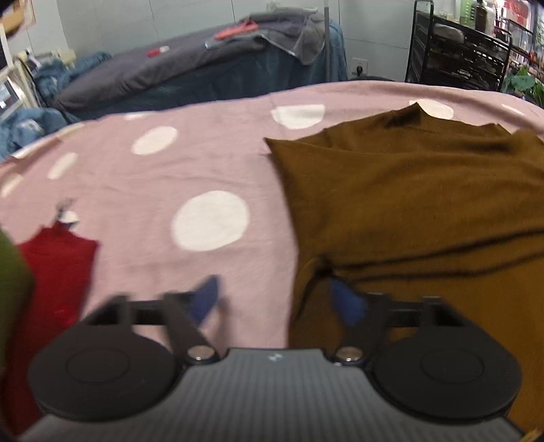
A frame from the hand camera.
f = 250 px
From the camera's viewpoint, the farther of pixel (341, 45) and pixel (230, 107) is pixel (341, 45).
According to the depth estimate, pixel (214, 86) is 73.7 centimeters from the camera.
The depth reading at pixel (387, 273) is 15.0 centimeters.
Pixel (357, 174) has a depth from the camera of 20.7 centimeters.
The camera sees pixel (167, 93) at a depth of 77.4 centimeters.
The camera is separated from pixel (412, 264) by 14.8 centimeters.
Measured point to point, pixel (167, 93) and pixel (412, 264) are 92.3 centimeters apart.
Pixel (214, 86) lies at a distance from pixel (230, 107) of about 49.4 centimeters.
